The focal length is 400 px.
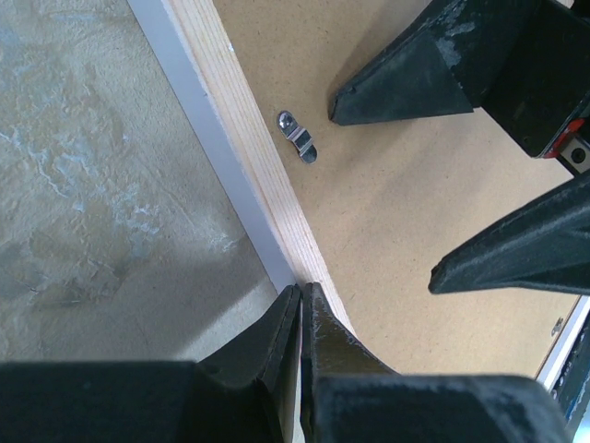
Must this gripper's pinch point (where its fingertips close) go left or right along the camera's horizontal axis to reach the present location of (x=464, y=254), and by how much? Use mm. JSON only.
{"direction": "right", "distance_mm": 40}

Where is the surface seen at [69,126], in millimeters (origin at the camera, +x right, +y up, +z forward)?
(-62, 26, 114)

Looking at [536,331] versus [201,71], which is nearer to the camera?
[201,71]

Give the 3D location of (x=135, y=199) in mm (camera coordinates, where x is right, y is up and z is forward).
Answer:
(-50, 7, 127)

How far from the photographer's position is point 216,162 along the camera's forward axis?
0.137m

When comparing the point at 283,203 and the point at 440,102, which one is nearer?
the point at 283,203

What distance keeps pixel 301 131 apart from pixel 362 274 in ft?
0.247

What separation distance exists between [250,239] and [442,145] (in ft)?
0.394

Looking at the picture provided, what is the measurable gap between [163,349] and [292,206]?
2.62 inches

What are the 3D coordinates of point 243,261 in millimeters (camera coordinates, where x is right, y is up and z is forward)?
(-19, -15, 154)

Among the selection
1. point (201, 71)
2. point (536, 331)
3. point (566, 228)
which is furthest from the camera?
point (536, 331)

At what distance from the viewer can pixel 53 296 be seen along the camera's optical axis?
117 mm

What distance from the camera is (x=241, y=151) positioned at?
0.410 ft

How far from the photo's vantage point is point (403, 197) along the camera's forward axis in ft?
0.636

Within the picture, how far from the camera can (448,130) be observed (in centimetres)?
20.8

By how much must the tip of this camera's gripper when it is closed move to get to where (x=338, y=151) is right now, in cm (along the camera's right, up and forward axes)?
(1.5, 5.5, 1.6)

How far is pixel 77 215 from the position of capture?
11.8cm

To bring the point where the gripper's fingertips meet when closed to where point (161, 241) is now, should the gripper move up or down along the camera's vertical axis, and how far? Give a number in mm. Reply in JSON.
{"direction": "up", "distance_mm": 20}

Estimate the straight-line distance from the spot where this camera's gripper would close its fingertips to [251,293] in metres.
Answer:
0.023

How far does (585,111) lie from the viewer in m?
0.139

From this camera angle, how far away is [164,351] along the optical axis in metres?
0.139

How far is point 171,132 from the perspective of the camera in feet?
0.430

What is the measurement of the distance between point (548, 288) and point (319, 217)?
0.086 metres

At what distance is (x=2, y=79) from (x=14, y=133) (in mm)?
13

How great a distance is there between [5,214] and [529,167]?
300 mm

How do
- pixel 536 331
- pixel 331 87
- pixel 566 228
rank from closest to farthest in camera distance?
pixel 566 228
pixel 331 87
pixel 536 331
